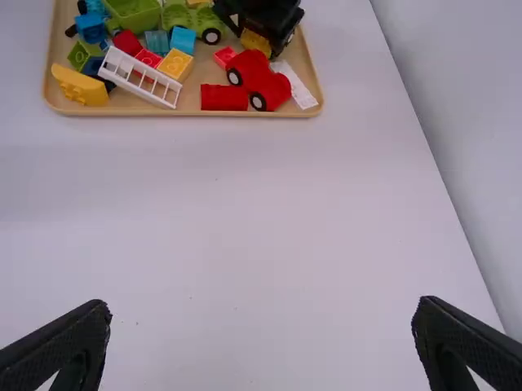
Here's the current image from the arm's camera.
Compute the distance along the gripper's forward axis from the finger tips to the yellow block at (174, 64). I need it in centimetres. ~40.0 centimetres
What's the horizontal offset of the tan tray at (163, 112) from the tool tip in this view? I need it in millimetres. 130 millimetres to the left
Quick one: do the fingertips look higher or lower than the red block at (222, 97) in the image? lower
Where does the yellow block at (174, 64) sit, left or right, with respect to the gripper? left
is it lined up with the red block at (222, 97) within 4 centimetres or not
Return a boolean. false
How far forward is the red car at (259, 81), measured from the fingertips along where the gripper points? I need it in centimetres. ~40.5 centimetres
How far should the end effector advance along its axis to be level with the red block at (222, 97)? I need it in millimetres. ~378 millimetres
